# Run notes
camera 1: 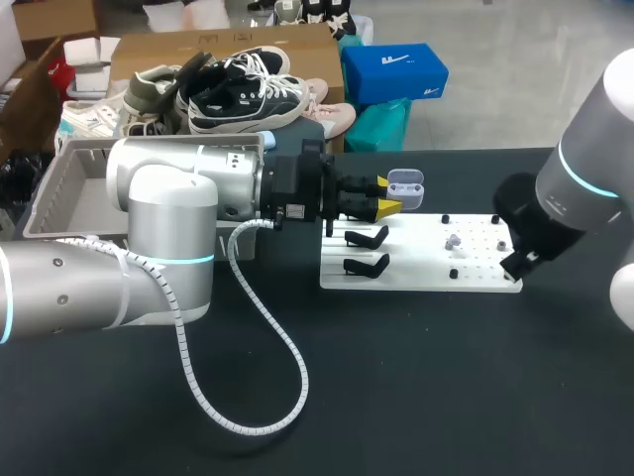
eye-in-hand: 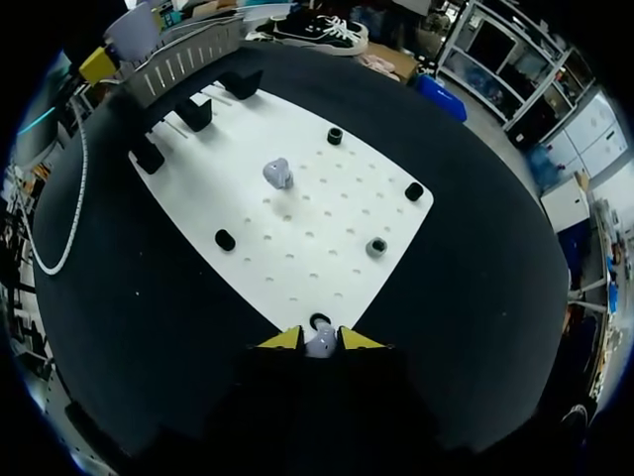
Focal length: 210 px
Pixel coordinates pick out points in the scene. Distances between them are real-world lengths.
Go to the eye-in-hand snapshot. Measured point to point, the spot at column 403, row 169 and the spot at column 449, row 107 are 115 cm apart.
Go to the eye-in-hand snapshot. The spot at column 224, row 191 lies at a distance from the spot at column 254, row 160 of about 3 cm.
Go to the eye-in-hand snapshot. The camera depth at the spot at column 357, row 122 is 19 cm.
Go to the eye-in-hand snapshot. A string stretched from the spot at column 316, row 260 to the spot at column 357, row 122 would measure 15 cm.
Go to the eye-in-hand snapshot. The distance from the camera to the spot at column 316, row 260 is 14 cm.
